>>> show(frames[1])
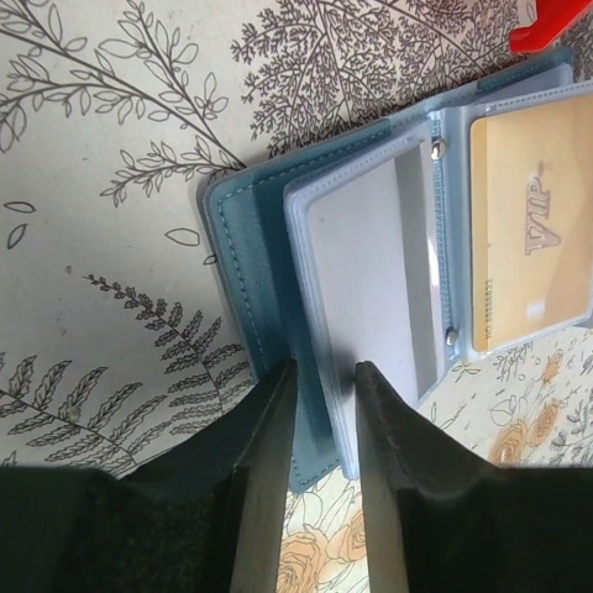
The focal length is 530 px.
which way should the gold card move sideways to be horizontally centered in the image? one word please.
left

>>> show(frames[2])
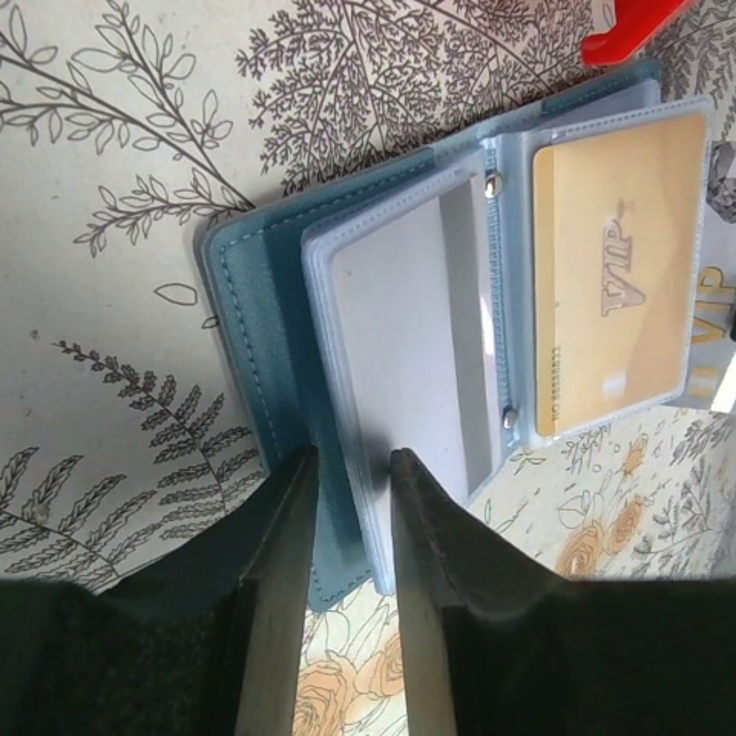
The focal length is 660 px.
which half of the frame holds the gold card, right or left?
right

